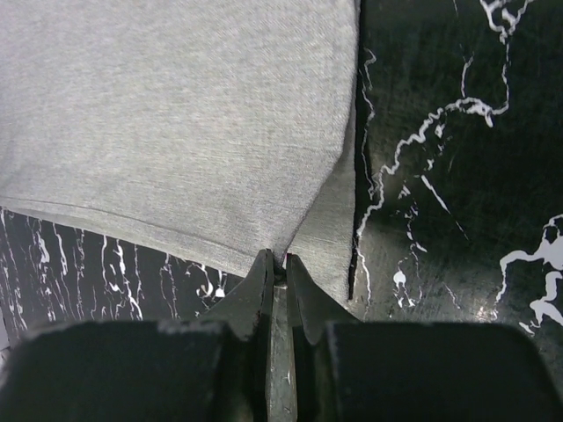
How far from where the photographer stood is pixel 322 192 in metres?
0.178

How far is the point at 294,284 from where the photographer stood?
10.5 centimetres

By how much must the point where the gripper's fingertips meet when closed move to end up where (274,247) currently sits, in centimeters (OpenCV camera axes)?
(-0.4, 0.0, 5.3)

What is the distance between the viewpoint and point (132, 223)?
27.4 cm

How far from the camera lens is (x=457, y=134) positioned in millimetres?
135

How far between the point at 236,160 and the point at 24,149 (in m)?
0.292

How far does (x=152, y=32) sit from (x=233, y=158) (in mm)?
103

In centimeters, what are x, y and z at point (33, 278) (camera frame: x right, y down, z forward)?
(-34.8, 8.8, 47.2)

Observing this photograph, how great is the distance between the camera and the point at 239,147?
0.202m

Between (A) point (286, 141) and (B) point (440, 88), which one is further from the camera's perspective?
(A) point (286, 141)

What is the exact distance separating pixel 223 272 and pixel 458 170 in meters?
0.161

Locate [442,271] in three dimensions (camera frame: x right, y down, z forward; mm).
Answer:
(70, 25, 151)

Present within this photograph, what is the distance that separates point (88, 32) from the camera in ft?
0.861

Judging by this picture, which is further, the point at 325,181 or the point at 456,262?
the point at 325,181

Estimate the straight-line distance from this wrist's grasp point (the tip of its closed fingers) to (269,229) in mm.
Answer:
53

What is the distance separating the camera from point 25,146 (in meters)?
0.357

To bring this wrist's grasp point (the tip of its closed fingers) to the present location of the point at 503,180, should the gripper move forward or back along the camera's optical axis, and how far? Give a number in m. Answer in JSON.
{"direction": "back", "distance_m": 0.019}

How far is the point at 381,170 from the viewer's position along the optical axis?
0.513ft

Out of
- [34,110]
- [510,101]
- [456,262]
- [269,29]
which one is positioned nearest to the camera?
[510,101]

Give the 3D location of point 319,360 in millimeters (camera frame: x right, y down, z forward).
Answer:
(5, 20, 46)

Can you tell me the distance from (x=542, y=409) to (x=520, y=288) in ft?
0.422

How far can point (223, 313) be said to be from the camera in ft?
0.268

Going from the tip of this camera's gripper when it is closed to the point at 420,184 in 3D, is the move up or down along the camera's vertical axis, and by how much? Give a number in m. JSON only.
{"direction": "up", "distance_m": 0.033}

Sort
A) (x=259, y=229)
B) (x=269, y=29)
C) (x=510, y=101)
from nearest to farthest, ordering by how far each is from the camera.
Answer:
(x=510, y=101) → (x=269, y=29) → (x=259, y=229)

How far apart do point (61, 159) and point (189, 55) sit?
0.644 ft

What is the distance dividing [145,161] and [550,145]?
238 millimetres
